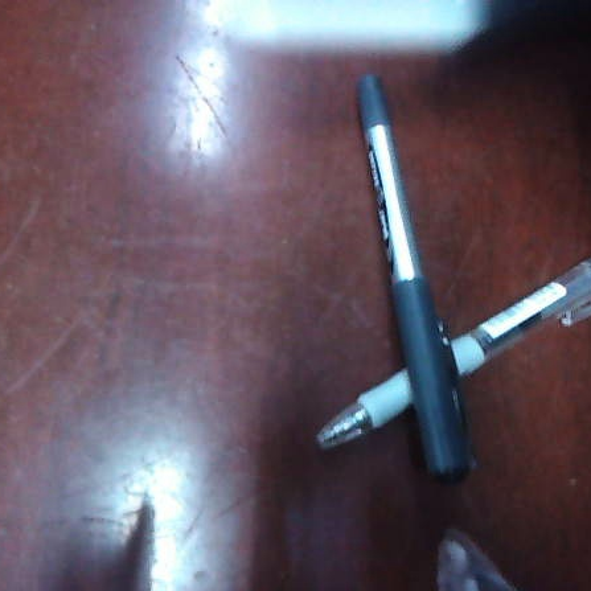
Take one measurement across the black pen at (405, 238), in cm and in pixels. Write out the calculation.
Real size ≈ 13.6 cm
Edges: (372, 76), (454, 480)
Size in pixels = √((454 − 372)² + (480 − 76)²) = 412 px
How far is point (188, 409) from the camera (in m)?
0.19
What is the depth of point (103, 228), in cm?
20.2
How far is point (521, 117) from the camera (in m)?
0.21
